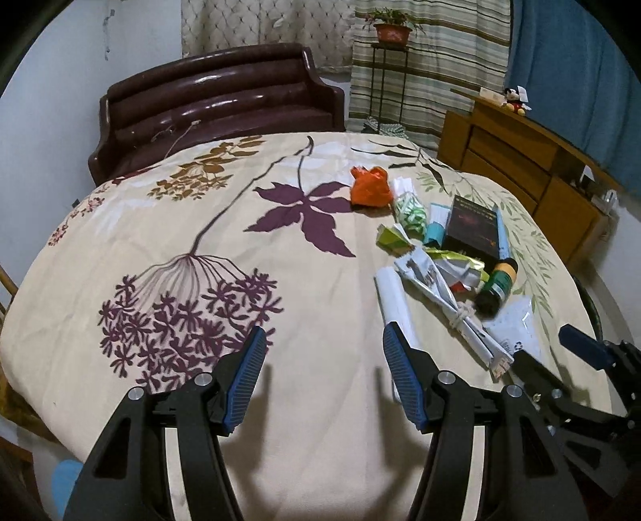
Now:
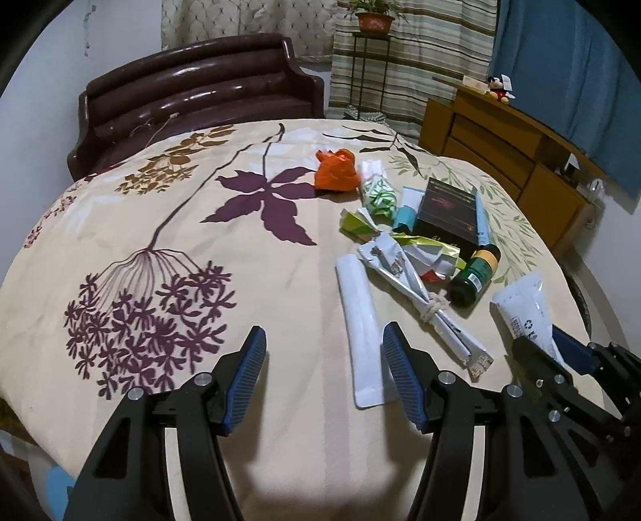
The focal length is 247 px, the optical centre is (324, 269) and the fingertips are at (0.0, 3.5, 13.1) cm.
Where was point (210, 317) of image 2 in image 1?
[258, 321]
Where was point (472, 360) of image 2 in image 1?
[494, 362]
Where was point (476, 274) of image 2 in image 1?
[499, 285]
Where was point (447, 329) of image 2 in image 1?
[473, 334]
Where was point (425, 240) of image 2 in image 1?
[453, 255]
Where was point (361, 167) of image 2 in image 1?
[392, 184]
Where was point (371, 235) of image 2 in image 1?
[405, 249]
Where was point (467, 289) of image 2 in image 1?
[493, 299]
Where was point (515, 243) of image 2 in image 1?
[532, 257]
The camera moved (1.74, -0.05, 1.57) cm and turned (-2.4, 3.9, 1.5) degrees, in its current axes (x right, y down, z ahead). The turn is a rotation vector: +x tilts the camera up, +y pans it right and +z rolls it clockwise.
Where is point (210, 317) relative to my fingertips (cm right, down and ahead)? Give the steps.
Match in image 1: (258, 321)
Lens distortion: too large to triangulate
Depth by eye ~ 13.8 cm
Right of the camera ~ -7.0 cm
Down from the camera ~ 2.9 cm
Offset = (right, down, depth) - fingertips = (-7.0, 2.9, 13.8) - (0.0, 3.5, 13.1) = (-7.0, -0.6, 0.7) cm
Between the fingers? no
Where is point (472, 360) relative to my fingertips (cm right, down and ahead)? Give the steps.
Match in image 1: (494, 362)
Lens distortion: too large to triangulate
Depth by eye ~ 11.9 cm
Right of the camera ~ 8.7 cm
Down from the camera ~ 5.4 cm
Offset = (right, down, depth) - fingertips = (8.7, 5.4, 11.9) - (0.0, 3.5, 13.1) = (8.7, 1.9, -1.2) cm
Between the fingers? no
